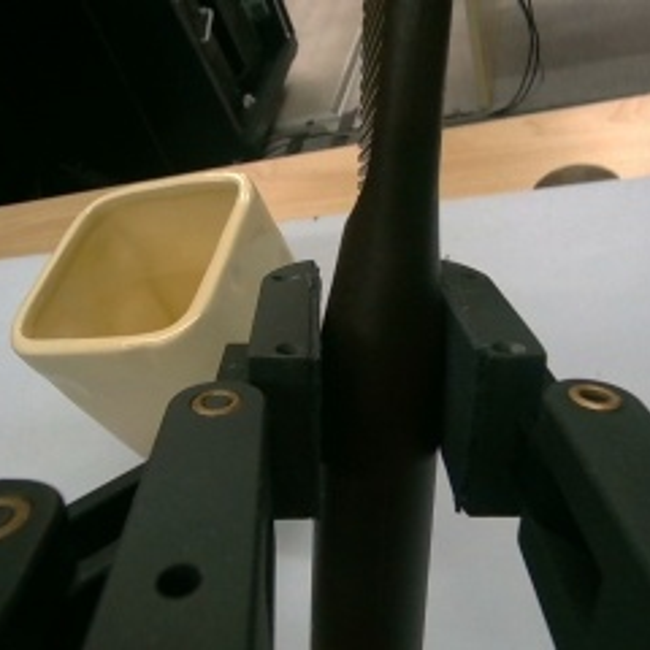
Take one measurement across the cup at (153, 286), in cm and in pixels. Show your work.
Real size ≈ 9.9 cm
Edge pixels: (66, 392), (246, 176)
Apparent size = √((246 − 66)² + (392 − 176)²) = 281 px
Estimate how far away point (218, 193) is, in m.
0.224
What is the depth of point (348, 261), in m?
0.093
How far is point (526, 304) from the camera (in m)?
0.279
